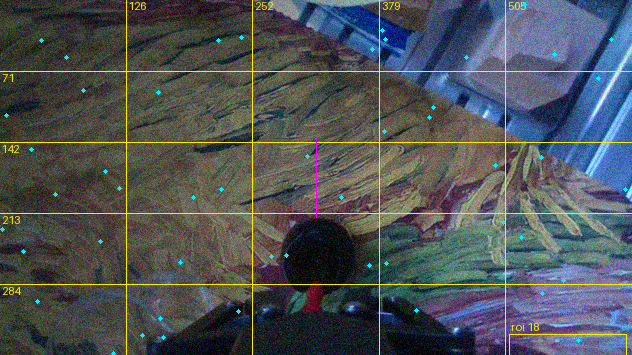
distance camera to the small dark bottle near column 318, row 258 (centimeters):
30
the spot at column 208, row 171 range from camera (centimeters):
40
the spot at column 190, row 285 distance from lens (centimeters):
39
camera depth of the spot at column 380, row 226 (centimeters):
39
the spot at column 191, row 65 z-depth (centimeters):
40
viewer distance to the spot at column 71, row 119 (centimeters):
41
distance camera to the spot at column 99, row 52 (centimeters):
41
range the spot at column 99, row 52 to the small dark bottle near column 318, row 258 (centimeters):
28
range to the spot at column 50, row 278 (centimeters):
40
